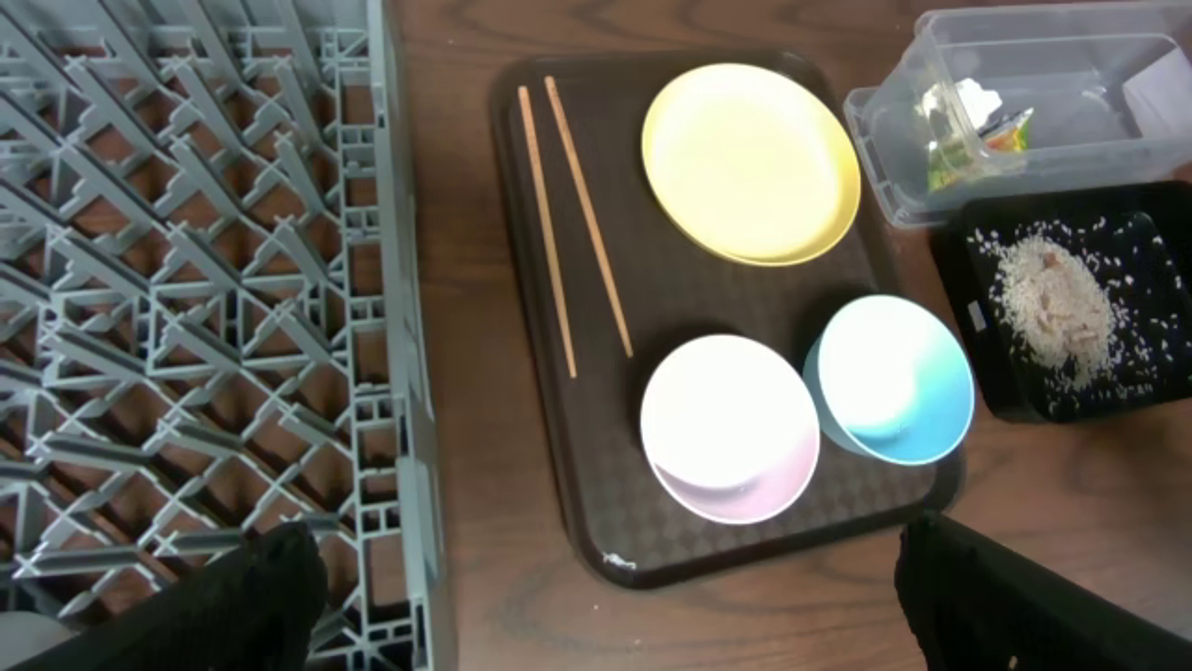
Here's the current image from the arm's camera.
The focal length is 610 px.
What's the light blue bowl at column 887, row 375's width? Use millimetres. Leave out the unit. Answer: 122
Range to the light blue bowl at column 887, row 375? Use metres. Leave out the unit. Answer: 0.457
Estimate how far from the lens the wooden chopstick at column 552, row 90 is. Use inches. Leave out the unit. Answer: 19.1
